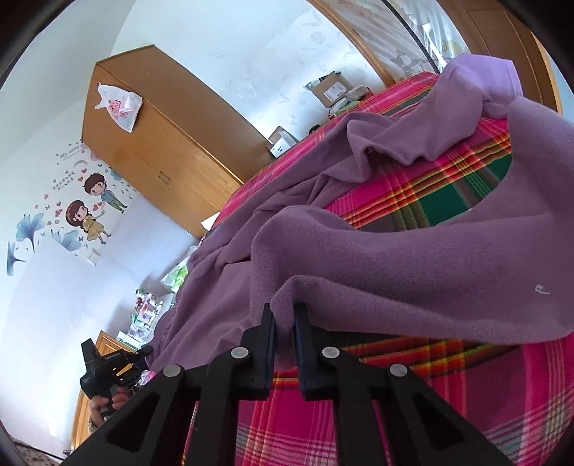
[INFO] the garment near (413,258) distance from viewpoint: 10.9 centimetres.
[INFO] the spot at (446,292) depth value: 9.6 centimetres.
[INFO] measured depth of the wooden wardrobe near (151,143): 107.0 centimetres.
[INFO] the spot at (305,379) camera range: 7.0 centimetres.
[INFO] distance to the spot at (290,81) minus distance to the spot at (342,318): 100.5 centimetres.
